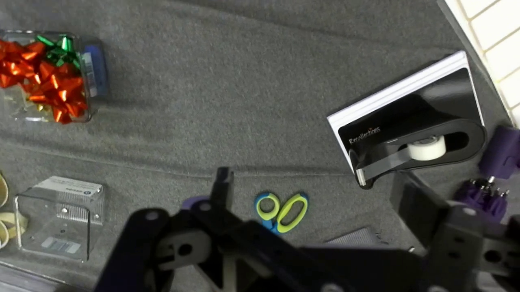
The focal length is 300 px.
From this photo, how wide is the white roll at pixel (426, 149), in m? Around 0.028 metres across.
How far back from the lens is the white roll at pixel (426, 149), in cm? About 38.0 centimetres.
